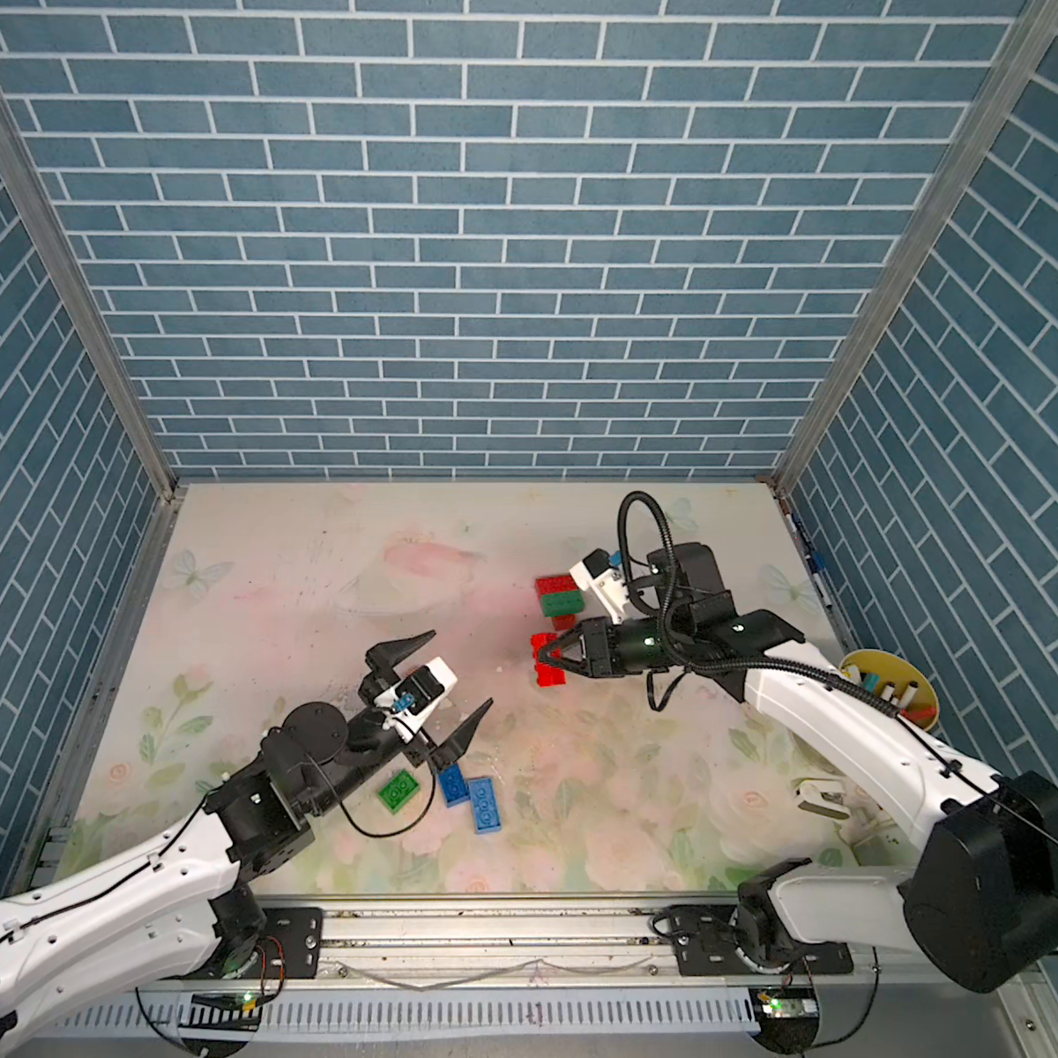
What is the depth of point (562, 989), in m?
0.730
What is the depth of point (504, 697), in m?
0.967
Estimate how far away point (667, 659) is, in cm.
69.0
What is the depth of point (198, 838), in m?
0.549
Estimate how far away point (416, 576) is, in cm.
109.2
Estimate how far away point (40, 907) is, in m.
0.464
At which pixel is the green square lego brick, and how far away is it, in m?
(397, 793), 0.852 m
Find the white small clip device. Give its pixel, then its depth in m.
(814, 793), 0.844 m
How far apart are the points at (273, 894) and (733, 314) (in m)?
1.044
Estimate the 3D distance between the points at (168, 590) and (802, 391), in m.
1.132
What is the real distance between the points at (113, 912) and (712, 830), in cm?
69.8
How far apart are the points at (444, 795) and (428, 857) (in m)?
0.075
